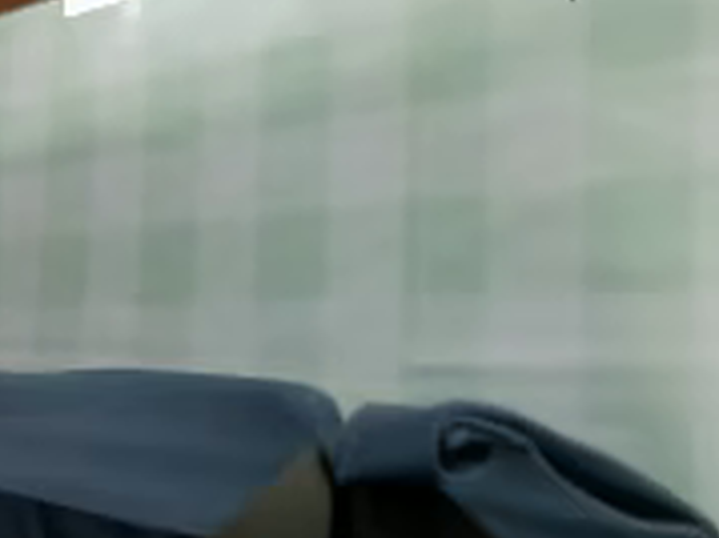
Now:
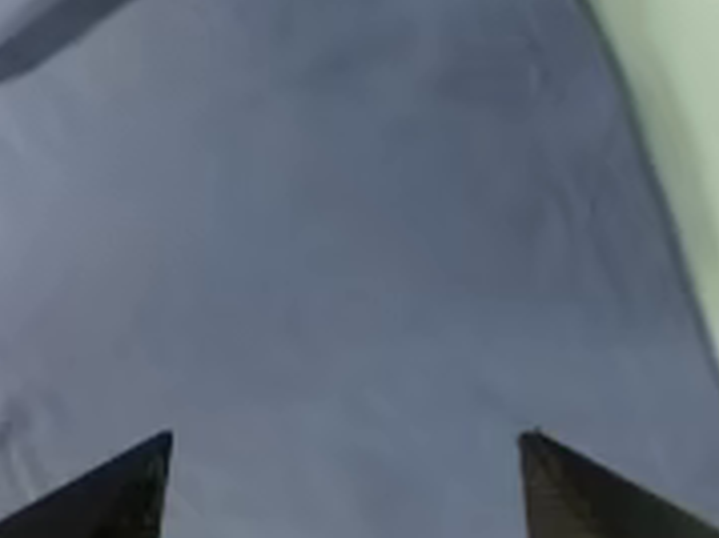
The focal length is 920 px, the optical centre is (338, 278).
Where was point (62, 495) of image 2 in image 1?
on the gripper
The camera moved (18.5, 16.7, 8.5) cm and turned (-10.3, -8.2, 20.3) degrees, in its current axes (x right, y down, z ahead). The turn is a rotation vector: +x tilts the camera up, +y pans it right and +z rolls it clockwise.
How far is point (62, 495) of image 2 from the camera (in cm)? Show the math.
In image 1: it moves with the camera, so can't triangulate
Estimated depth ≈ 15.8 cm
